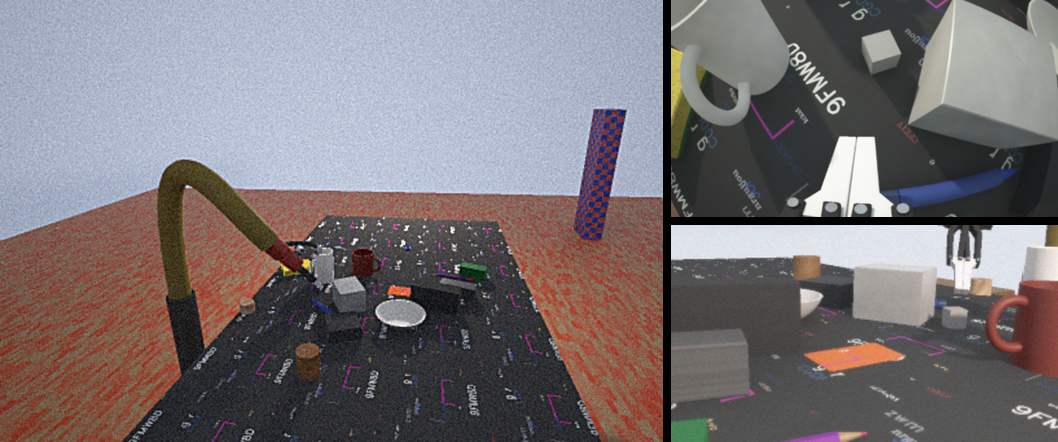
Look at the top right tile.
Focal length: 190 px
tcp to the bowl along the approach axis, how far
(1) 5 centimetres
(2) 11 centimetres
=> 2
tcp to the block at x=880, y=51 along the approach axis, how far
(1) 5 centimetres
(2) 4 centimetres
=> 1
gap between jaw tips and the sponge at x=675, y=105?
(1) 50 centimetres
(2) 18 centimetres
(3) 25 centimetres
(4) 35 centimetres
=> 2
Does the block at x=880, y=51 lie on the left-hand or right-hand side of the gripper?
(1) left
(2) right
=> 2
